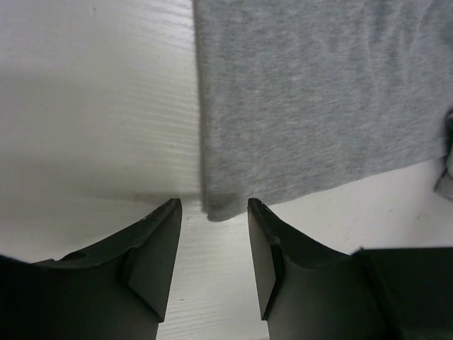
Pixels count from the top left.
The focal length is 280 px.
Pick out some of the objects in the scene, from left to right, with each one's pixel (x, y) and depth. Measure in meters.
1. gray cloth: [300, 98], 0.160 m
2. gray cloth: [444, 187], 0.245 m

